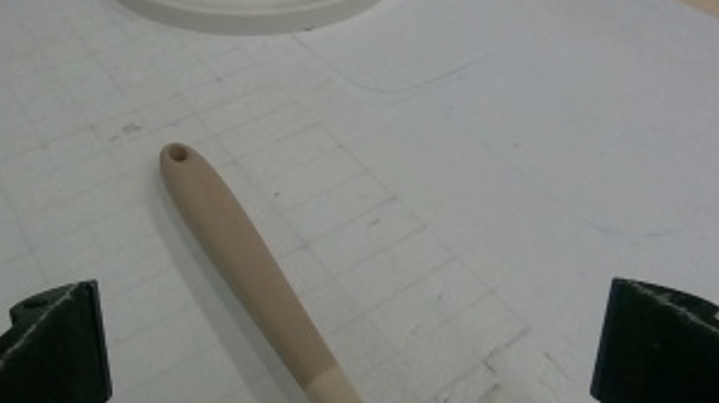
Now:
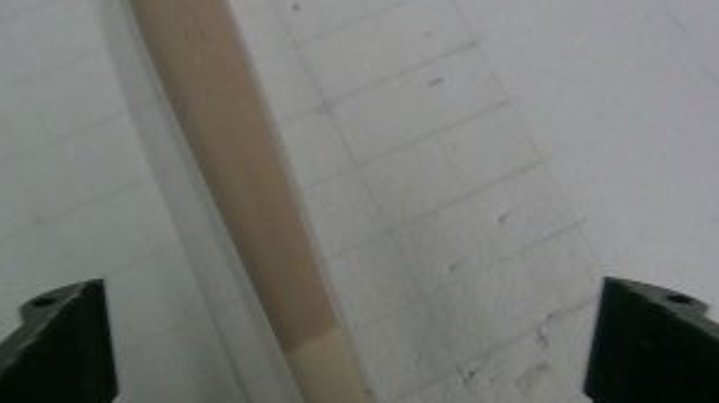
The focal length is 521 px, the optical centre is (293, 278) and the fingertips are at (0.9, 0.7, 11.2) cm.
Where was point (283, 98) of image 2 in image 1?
[277, 245]
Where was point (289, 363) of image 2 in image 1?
[308, 396]
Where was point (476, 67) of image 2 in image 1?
[399, 210]
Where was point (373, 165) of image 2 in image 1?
[345, 275]
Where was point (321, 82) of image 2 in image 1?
[300, 232]
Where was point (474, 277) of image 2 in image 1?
[430, 335]
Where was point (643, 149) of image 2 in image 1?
[521, 240]
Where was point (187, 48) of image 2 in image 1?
[213, 220]
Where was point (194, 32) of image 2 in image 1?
[216, 211]
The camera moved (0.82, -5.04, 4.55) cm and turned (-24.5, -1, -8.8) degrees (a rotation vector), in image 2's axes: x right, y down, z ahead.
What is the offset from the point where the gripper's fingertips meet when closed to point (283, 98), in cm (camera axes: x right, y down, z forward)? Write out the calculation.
Match in image 1: (277, 245)
Lens distortion: small
With the camera's turn undone = (277, 245) rotated by (24.5, 1, 8.8) degrees = (309, -1)
Parallax in y = -1 - 98 = -99 px
Pixels from centre = -1 - 278 = -279 px
Depth = (focal length · move down - pixels from centre · move ahead) / parallax = (521 · (-5.04) - (-279) · 4.55) / (-99) = (-2625.84 - (-1269.45)) / (-99) = -1356.39 / (-99) = 13.7 cm
Right of the camera = (x - centre x) · depth / focal length = (283 - 293) · 13.7 / 521 = -0.3 cm
Down from the camera = (y - centre y) · depth / focal length = (98 - 278) · 13.7 / 521 = -4.7 cm
From the fingertips = (right, down, depth) - fingertips = (-0.3, -4.7, 13.7) - (0.9, 0.7, 11.2) = (-1.2, -5.4, 2.5) cm
Between the fingers? no
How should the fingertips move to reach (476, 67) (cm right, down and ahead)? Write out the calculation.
Match in image 1: (399, 210)
Lens distortion: small
With the camera's turn undone = (399, 210) rotated by (24.5, 1, 8.8) degrees = (456, -24)
Parallax in y = -24 - 67 = -91 px
Pixels from centre = -24 - 278 = -302 px
Depth = (focal length · move down - pixels from centre · move ahead) / parallax = (521 · (-5.04) - (-302) · 4.55) / (-91) = (-2625.84 - (-1374.1)) / (-91) = -1251.74 / (-91) = 13.8 cm
Right of the camera = (x - centre x) · depth / focal length = (476 - 293) · 13.8 / 521 = 4.8 cm
Down from the camera = (y - centre y) · depth / focal length = (67 - 278) · 13.8 / 521 = -5.6 cm
From the fingertips = (right, down, depth) - fingertips = (4.8, -5.6, 13.8) - (0.9, 0.7, 11.2) = (3.9, -6.3, 2.6) cm
Between the fingers? no
